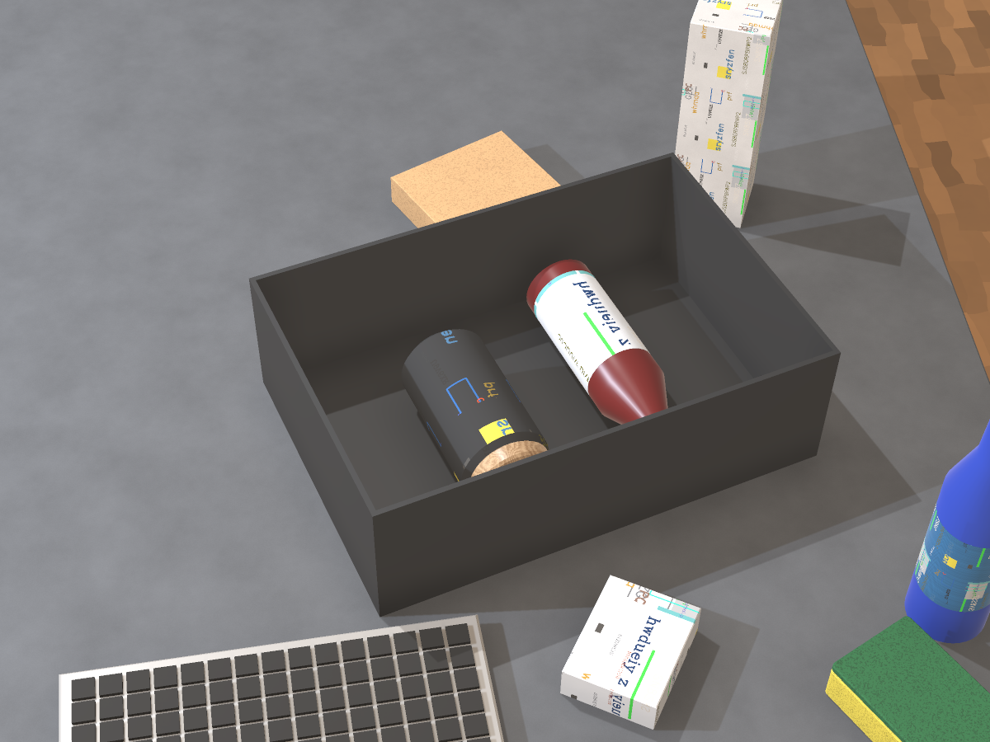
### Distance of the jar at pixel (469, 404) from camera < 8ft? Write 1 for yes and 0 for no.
1

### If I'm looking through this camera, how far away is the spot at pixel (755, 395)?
About 4.0ft.

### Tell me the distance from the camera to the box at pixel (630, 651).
About 3.8ft.

